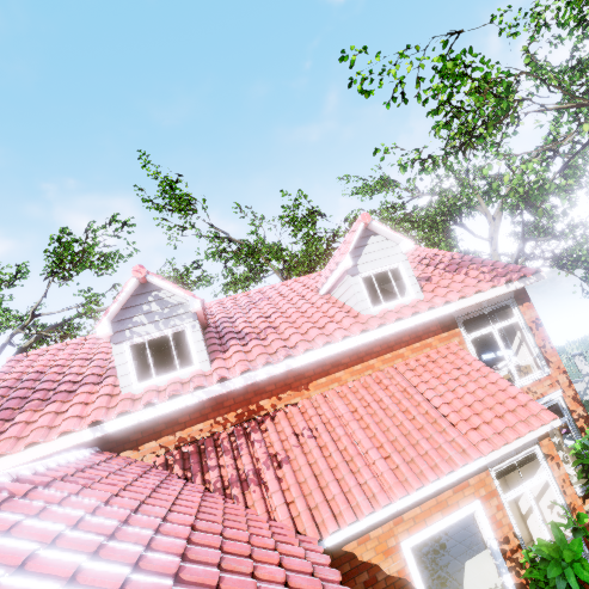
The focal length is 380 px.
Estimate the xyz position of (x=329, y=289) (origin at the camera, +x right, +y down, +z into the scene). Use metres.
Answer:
(1.17, -0.16, 12.26)

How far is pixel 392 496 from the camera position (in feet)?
22.6

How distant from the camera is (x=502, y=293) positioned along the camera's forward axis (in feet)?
33.9

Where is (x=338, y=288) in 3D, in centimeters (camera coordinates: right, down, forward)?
(138, -18, 1147)

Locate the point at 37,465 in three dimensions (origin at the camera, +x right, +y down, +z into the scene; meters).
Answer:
(-3.62, 2.42, 5.90)

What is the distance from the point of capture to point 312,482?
734 centimetres

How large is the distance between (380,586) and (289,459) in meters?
2.60

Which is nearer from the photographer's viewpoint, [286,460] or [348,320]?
[286,460]

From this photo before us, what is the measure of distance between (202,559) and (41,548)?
1.54 metres

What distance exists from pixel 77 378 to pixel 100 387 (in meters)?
1.46

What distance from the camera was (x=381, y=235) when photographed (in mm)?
10939

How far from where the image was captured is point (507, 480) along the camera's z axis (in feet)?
31.2

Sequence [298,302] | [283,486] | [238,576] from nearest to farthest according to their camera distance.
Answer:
1. [238,576]
2. [283,486]
3. [298,302]

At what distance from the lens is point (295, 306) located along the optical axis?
40.0ft

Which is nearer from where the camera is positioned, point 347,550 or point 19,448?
point 347,550

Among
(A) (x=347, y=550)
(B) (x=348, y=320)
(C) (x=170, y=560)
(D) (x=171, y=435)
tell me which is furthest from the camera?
(B) (x=348, y=320)

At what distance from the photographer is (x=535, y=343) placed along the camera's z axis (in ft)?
35.2

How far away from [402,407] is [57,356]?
10056 millimetres

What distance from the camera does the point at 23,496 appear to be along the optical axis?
4.72 metres

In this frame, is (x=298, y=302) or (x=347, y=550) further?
(x=298, y=302)

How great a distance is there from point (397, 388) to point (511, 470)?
2.79m

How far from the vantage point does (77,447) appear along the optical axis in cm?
845

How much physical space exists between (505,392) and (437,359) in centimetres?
181
